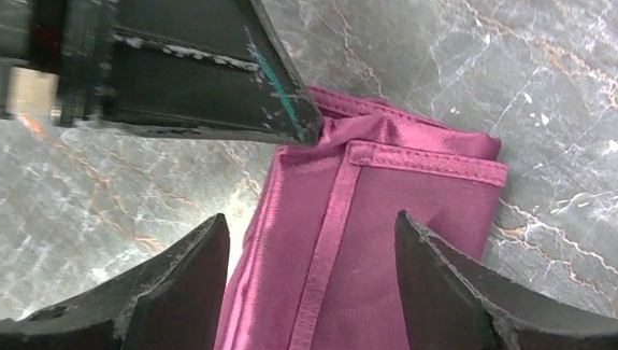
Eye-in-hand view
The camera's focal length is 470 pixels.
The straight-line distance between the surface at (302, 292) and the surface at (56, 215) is 13.8 cm.
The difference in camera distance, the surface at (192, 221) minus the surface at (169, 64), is 8.2 cm.
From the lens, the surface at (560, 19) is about 18.5 cm away.
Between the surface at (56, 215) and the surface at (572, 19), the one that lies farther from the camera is the surface at (56, 215).
